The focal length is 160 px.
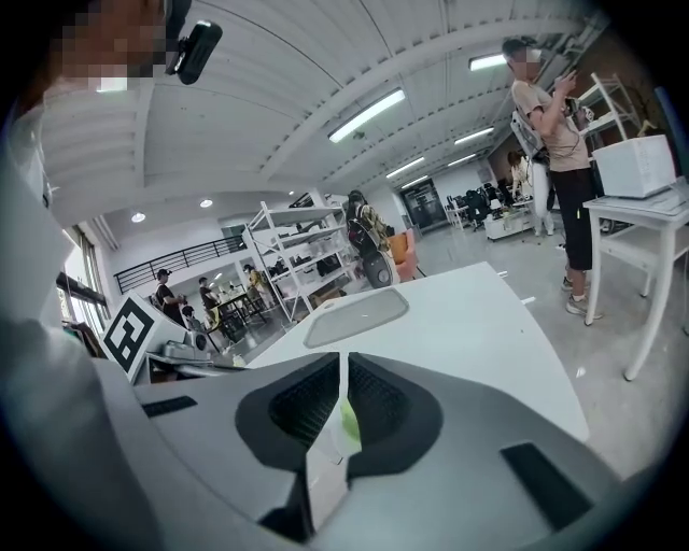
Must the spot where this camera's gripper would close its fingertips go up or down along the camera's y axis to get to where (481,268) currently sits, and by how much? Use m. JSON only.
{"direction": "up", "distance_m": 0.070}

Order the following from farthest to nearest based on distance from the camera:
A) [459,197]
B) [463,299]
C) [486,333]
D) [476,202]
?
[459,197] > [476,202] > [463,299] > [486,333]

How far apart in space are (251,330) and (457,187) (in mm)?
6966

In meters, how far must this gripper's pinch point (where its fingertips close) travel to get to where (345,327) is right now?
0.427

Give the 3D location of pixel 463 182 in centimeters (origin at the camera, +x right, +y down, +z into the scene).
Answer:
(389.8, -293.5, 411.3)

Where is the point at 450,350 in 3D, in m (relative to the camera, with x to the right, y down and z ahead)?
(0.201, 0.144, 0.253)

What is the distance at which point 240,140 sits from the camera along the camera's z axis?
1633mm

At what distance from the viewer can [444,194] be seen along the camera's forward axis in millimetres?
4606

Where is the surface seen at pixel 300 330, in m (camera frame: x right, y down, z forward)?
(-0.179, 0.249, 0.666)

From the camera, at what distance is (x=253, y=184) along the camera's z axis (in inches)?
99.54

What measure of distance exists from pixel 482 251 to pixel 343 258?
289.1 cm

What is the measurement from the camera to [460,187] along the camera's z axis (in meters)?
4.225

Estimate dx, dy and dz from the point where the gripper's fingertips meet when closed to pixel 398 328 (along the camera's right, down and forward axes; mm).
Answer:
(152, 90, 288)

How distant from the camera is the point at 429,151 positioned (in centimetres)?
406.6

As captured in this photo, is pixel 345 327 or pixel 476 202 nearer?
pixel 345 327

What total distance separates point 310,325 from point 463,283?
0.605 meters

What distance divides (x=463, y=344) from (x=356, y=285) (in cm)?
300.2

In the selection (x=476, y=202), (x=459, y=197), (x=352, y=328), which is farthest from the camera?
(x=459, y=197)

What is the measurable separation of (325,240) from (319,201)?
151.4cm

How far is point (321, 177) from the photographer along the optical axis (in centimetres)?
386.8

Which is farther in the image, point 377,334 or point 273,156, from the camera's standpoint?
point 273,156

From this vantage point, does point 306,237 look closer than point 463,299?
No

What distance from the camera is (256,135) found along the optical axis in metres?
1.694

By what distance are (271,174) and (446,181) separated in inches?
205.01

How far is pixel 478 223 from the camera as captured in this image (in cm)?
406.4

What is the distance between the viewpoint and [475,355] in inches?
8.36

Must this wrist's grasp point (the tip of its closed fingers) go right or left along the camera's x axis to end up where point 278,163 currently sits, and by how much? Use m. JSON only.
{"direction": "left", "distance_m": 1.070}
